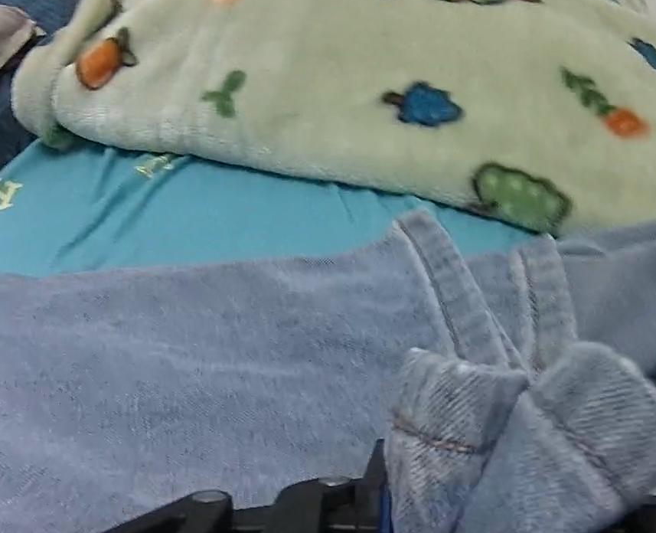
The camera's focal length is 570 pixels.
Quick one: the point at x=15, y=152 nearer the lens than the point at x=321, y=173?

No.

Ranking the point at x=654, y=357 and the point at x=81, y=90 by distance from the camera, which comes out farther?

The point at x=81, y=90.

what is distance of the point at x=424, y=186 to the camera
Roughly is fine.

402mm.

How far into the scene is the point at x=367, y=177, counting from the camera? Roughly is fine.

416mm.

